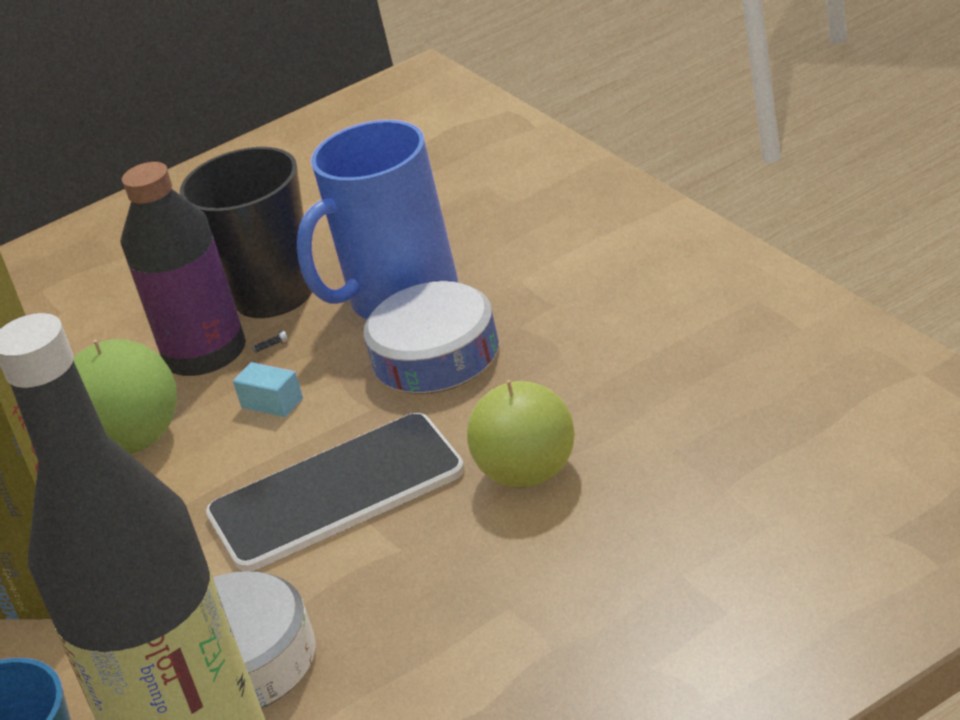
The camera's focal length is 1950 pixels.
<question>depth of the can seen at <431, 337></question>
<answer>Looking through the camera, the can seen at <431, 337> is about 1.24 m away.</answer>
<question>Which one is closer to the lens, point <98, 44> or the bottle seen at <178, 275>, in this image?</question>
<answer>Comparing point <98, 44> with the bottle seen at <178, 275>, the nearer to the camera is the bottle seen at <178, 275>.</answer>
<question>Tell me how far into the scene the cup seen at <254, 226> sits, measured from the camera.</question>
<answer>Along the camera's viewing axis, the cup seen at <254, 226> is 1.31 m out.</answer>
<question>Which has the lower depth value, point <751, 477> or the bolt seen at <271, 341>?</question>
<answer>In the comparison between point <751, 477> and the bolt seen at <271, 341>, the closer to the camera is point <751, 477>.</answer>
<question>How far does point <55, 646> lie from the point of view of this shot?</question>
<answer>In this image, the depth of point <55, 646> is roughly 1.12 m.</answer>
<question>Compute the depth of point <319, 177> in camera coordinates.</question>
<answer>The depth at point <319, 177> is 1.28 m.</answer>
<question>Estimate the true distance between the cup seen at <254, 226> and the can seen at <431, 337>.</question>
<answer>The actual distance between the cup seen at <254, 226> and the can seen at <431, 337> is close to 0.16 m.</answer>
